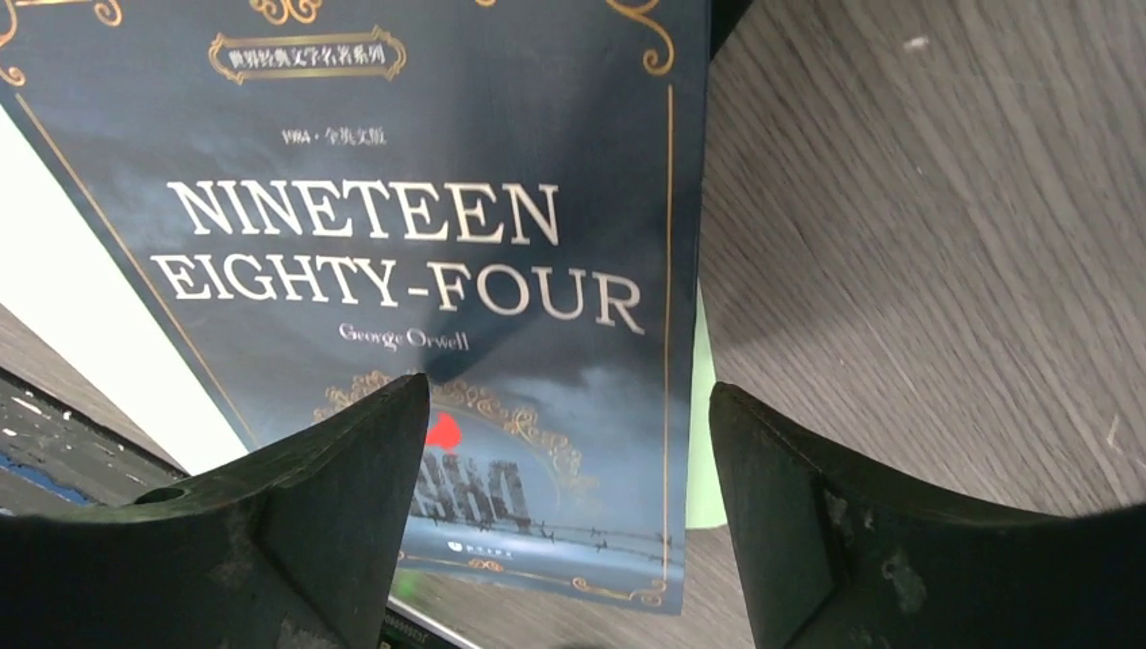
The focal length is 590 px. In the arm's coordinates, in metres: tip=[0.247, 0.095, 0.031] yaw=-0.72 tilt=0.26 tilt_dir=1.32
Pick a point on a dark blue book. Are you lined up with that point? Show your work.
Dark blue book: pixel (380, 183)
Going straight down, the gripper lands at: (564, 391)
Error right in the picture ≈ -0.038 m
Error up in the picture ≈ 0.055 m
Picture right, in the arm's axes = (cos(yaw), sin(yaw)) = (cos(-0.72), sin(-0.72)) = (0.752, -0.659)
Picture up, in the arm's axes = (-sin(yaw), cos(yaw)) = (0.659, 0.752)
Move = error right × picture right + error up × picture up = -0.038 × (0.752, -0.659) + 0.055 × (0.659, 0.752) = (0.008, 0.066) m
Goal = tip + move = (0.247, 0.095) + (0.008, 0.066) = (0.255, 0.161) m
Length of the move = √(0.008² + 0.066²) = 0.066 m
Lined up (within 0.02 m)? 0.066 ≥ 0.02, so no
